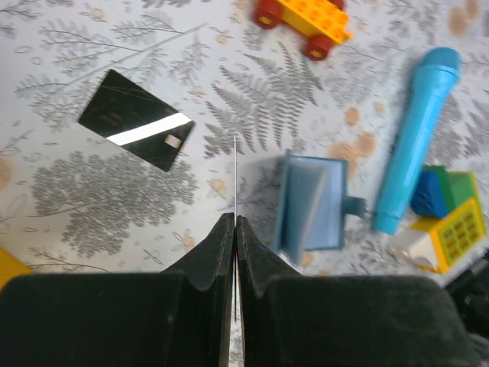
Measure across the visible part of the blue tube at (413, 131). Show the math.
Real size ~ 22.9 cm
Edge pixels: (375, 229), (446, 48)
Size in pixels = sqrt((446 - 375)**2 + (229 - 48)**2) = 194 px
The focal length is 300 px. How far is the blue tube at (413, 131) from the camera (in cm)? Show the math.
Depth = focal length * real size / size in pixels = 300 * 22.9 / 194 = 35.4 cm
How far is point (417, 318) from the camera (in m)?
0.031
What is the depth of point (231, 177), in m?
0.296
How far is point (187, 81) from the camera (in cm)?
27.5
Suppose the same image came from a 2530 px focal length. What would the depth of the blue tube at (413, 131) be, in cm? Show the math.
Depth = focal length * real size / size in pixels = 2530 * 22.9 / 194 = 298.6 cm
